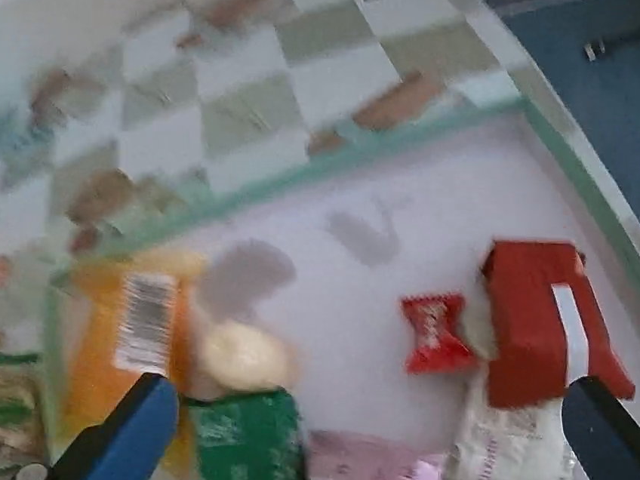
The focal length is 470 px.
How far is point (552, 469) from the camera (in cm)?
15.9
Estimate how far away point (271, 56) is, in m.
0.313
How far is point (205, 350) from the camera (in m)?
0.181
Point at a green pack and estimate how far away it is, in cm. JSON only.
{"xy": [246, 435], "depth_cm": 17.4}
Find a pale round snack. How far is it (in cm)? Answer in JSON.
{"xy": [242, 357], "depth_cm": 18.0}
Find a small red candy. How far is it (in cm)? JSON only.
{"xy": [439, 350], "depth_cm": 18.7}
